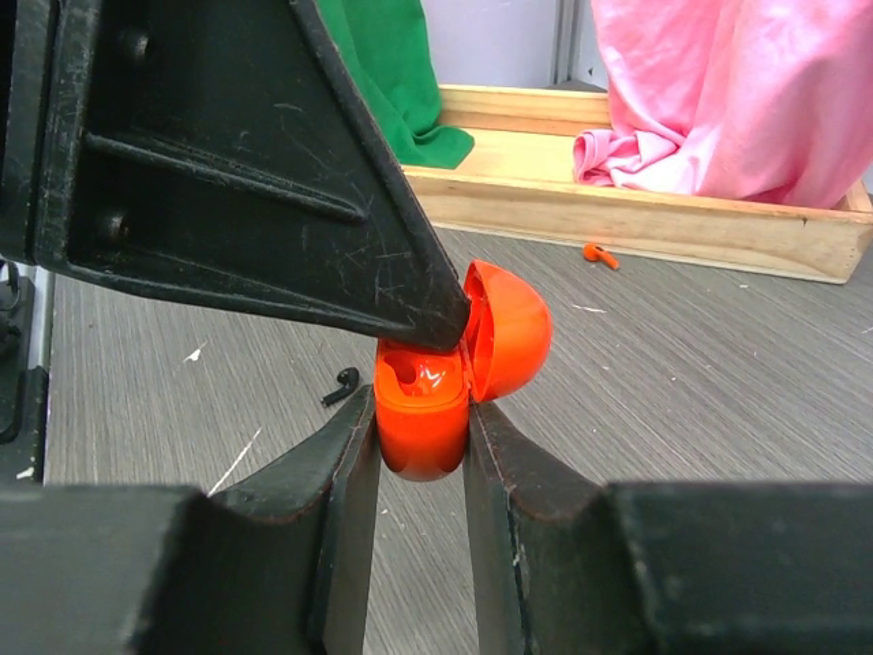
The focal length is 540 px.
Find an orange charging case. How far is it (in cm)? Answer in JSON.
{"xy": [423, 388], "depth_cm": 11.5}
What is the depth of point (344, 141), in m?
0.10
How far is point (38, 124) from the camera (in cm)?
7.6
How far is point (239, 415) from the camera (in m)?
0.34
